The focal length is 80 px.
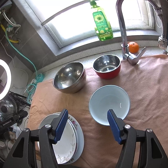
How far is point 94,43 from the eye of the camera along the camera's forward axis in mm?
428

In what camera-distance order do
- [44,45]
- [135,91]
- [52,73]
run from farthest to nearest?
[52,73]
[44,45]
[135,91]

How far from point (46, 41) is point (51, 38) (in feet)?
0.207

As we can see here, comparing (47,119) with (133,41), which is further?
(133,41)

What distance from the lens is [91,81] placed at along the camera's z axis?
328 millimetres

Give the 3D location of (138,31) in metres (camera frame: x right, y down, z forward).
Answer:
(0.352, -0.360, 0.342)

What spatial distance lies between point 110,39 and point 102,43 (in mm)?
56

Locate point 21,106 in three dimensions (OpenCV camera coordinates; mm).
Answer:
(-454, 148, 429)

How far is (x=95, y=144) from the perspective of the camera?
7.25 inches

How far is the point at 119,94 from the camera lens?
195mm

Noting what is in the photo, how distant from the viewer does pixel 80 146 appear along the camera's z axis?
17.6cm

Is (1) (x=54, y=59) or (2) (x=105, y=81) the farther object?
(1) (x=54, y=59)

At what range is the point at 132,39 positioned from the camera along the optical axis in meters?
0.347

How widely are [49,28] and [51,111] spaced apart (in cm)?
54.6

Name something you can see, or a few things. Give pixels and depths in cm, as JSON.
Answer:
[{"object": "peach towel", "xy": [151, 97], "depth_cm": 19.3}]

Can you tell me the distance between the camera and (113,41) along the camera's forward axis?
1.293ft

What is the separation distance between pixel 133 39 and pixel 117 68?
29.6 cm

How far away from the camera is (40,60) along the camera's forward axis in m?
0.562
